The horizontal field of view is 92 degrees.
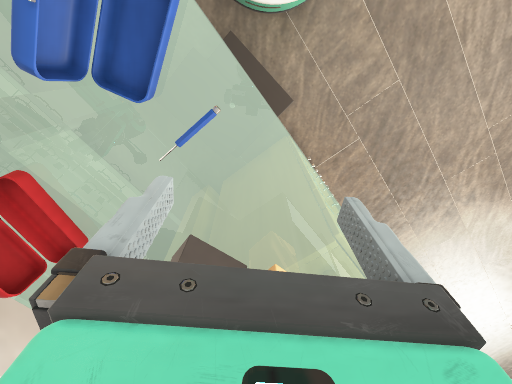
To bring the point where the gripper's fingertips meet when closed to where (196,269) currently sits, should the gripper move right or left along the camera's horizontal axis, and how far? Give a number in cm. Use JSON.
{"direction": "left", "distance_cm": 2.0}

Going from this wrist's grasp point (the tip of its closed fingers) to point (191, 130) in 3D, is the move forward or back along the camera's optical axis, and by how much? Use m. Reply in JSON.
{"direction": "forward", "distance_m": 0.192}

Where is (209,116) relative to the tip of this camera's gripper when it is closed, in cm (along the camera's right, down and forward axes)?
(-6.7, -11.1, 18.2)

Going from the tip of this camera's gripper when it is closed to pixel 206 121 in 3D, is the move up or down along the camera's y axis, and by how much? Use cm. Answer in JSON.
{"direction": "up", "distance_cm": 10.5}

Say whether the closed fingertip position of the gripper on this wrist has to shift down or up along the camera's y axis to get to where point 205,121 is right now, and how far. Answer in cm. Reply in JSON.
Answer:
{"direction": "up", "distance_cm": 10.5}

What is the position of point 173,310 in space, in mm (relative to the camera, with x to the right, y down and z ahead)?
(-20, 29, 61)

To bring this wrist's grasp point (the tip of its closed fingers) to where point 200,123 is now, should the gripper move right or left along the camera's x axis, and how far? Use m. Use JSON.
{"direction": "left", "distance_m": 0.081}

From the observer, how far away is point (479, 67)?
124.9 cm

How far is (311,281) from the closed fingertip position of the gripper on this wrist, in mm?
93

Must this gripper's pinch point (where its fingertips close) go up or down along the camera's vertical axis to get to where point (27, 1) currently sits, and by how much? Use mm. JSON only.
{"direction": "up", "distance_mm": 171}

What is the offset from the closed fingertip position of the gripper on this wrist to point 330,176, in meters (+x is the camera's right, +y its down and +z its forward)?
(0.452, -0.100, 1.349)

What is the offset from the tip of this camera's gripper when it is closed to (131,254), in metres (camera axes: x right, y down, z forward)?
(-0.053, 0.020, -0.062)

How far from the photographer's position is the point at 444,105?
1.332 metres

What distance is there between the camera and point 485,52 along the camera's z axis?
1.219 m

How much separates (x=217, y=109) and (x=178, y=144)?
0.256 ft

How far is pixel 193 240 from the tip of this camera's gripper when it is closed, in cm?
31.6

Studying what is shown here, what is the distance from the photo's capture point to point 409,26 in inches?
45.84

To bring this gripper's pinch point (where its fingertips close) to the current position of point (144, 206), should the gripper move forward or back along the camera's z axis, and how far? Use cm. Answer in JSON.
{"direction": "back", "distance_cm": 4.3}
